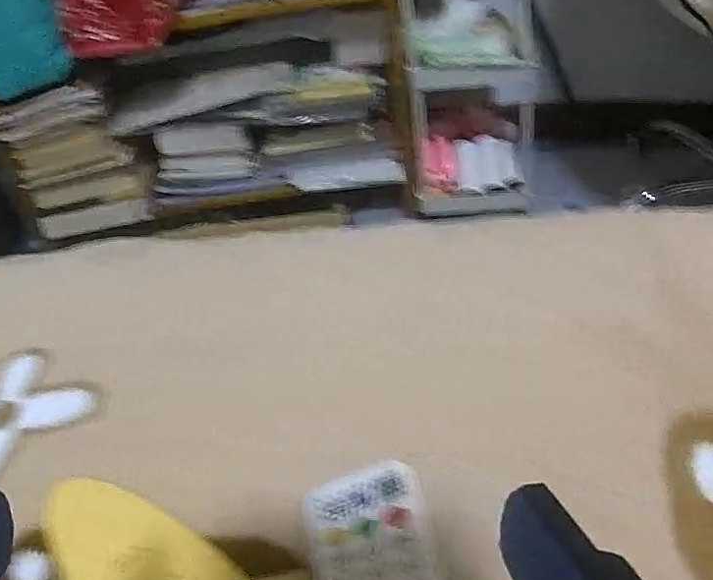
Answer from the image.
What's the length of the vector from the surface at 330,29 to the surface at 357,367, in centimetres? Format: JSON
Answer: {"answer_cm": 78.5}
What's the z-distance of the surface at 263,380 from the camera, in centimetres? Format: JSON
Answer: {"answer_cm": 28.3}
What's the depth to the surface at 330,29, in centimetres? Format: JSON
Answer: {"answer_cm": 92.2}
Find the distance between the surface at 61,47 and the surface at 269,276. Use centimetres. Format: JSON
Answer: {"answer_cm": 67.4}
How far back from the lens is the surface at 269,276, in centimetres? Format: JSON
Answer: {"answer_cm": 34.7}
What's the camera depth reading for the surface at 681,445, in centimetres? Format: JSON
Answer: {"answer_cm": 23.3}
